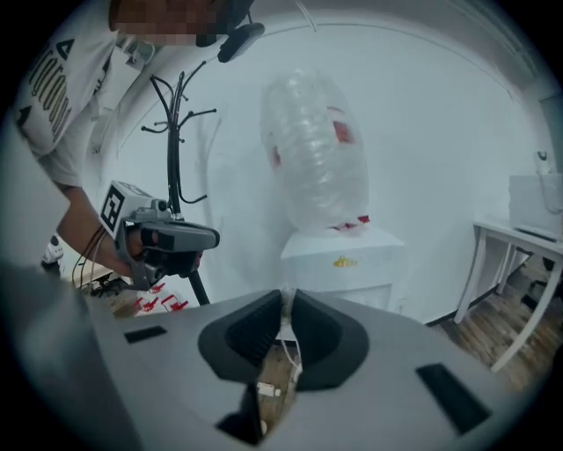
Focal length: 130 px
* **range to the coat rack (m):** 0.422
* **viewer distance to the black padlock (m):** Not in this picture.
